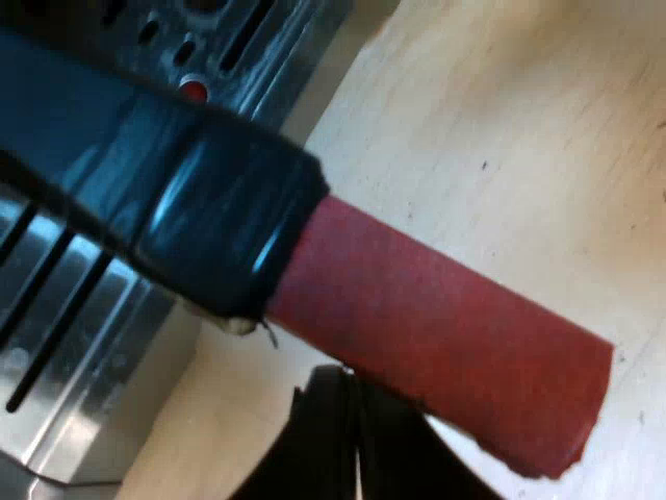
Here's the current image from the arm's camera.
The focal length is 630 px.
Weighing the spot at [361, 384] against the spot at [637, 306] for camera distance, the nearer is the spot at [361, 384].
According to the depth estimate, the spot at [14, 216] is 22.9 cm from the camera.
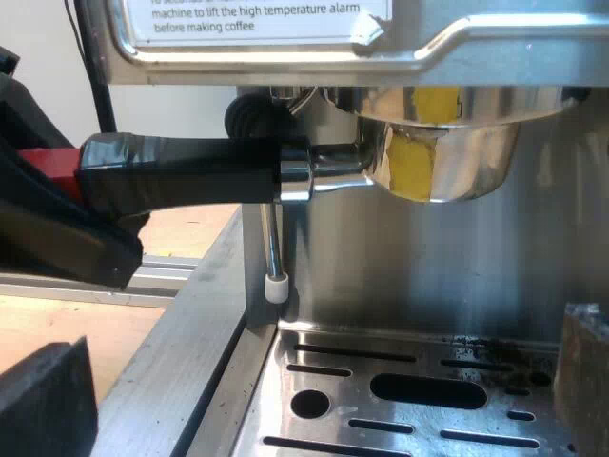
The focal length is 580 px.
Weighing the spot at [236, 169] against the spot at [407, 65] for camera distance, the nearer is the spot at [407, 65].
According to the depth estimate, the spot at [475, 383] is 29.4 cm from the camera.
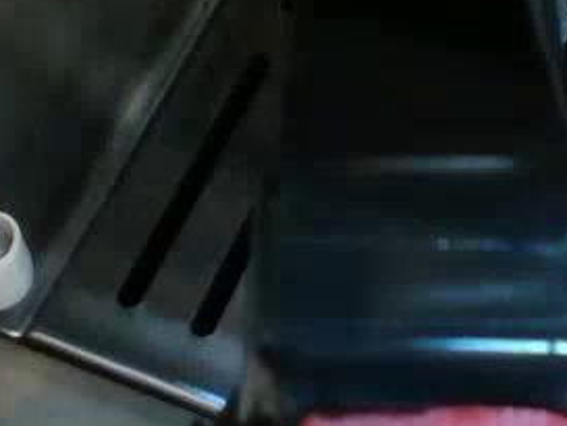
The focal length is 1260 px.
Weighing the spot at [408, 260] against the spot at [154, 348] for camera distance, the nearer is the spot at [408, 260].
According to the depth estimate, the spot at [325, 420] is 8.4 cm from the camera.
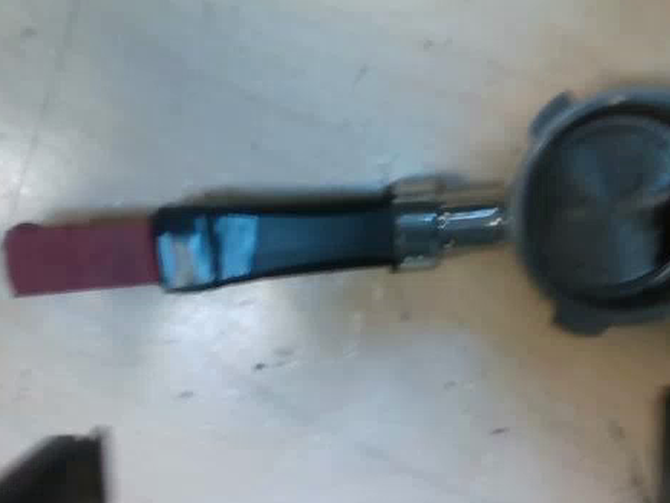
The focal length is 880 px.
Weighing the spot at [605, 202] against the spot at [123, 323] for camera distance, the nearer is the spot at [605, 202].
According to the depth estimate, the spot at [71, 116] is 28.5 cm from the camera.
